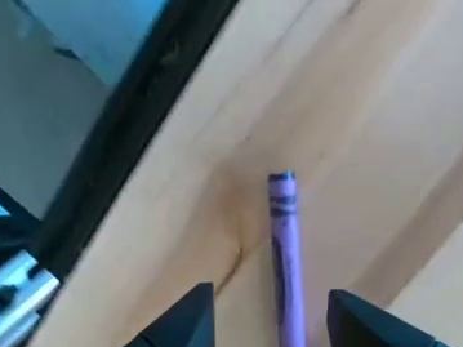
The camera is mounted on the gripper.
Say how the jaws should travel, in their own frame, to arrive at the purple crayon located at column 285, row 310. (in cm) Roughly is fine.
0cm right; 1cm down; 2cm forward
